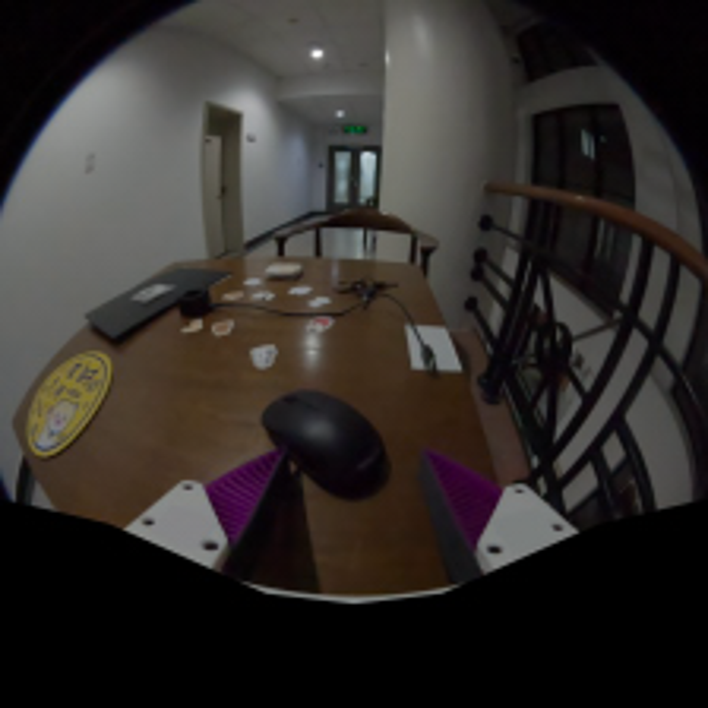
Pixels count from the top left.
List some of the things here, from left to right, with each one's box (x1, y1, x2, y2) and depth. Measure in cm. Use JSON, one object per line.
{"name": "black laptop", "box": [85, 269, 231, 341], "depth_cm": 43.7}
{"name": "small paper sticker", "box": [180, 319, 202, 335], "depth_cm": 36.6}
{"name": "black cylindrical object", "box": [180, 291, 212, 319], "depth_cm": 38.3}
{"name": "small paper sticker", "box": [212, 319, 234, 338], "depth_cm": 36.0}
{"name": "small paper sticker", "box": [250, 345, 278, 370], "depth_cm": 31.3}
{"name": "black computer mouse", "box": [262, 389, 389, 499], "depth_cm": 16.9}
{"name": "white small box", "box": [266, 262, 303, 278], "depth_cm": 52.4}
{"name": "wooden chair", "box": [275, 205, 439, 275], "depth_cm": 120.9}
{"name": "small paper sticker", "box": [307, 316, 335, 335], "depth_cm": 38.0}
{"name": "white paper card", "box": [405, 326, 461, 373], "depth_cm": 35.8}

